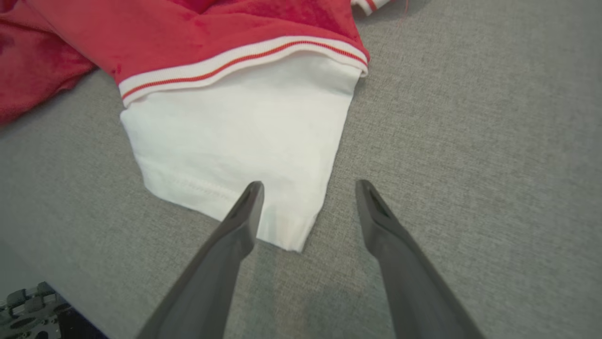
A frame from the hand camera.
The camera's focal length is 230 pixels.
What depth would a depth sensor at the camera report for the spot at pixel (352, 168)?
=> From where the picture was taken, the spot at pixel (352, 168) is about 126 millimeters away.
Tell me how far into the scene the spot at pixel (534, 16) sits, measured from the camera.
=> The spot at pixel (534, 16) appears at a camera distance of 149 millimeters.
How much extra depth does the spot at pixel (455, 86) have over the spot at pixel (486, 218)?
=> Along the optical axis, the spot at pixel (455, 86) is offset behind the spot at pixel (486, 218) by 28 millimeters.
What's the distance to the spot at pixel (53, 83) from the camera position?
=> From the lens, the spot at pixel (53, 83) is about 175 millimeters away.
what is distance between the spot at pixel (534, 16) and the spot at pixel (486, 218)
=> The vector from the spot at pixel (534, 16) to the spot at pixel (486, 218) has a length of 158 millimeters.
